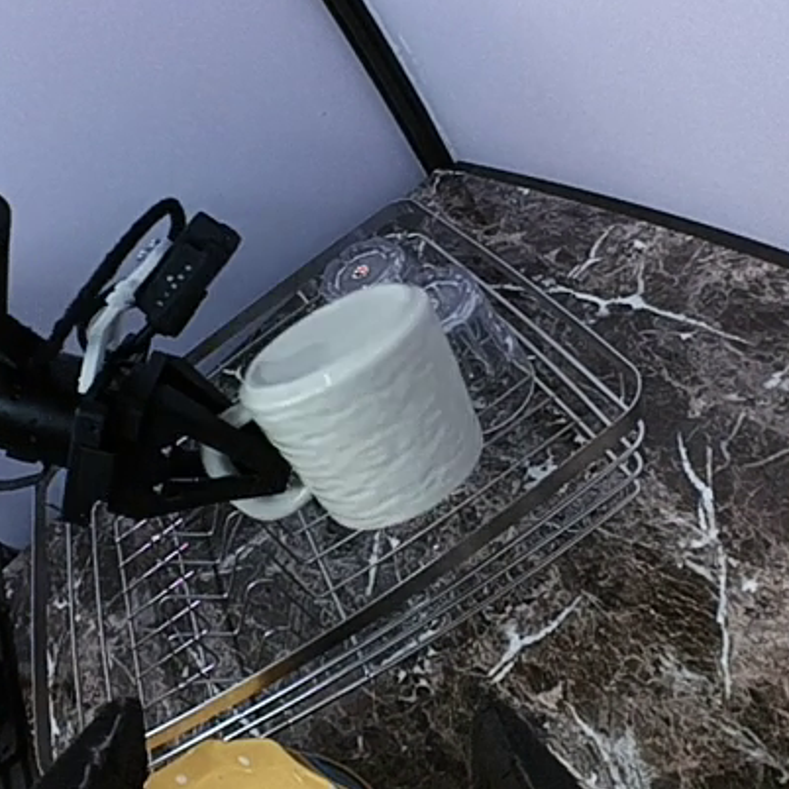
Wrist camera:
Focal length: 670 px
[request] Can you tell how far the dish rack at pixel <230, 619> is from the camera (cm)? Just the number.
[reply] 49.1
[request] what's the side-to-side gap from the fingers to the dish rack at pixel <230, 619>
(Unit: cm) Just the number. Use signs: + is right.
[reply] -5.9
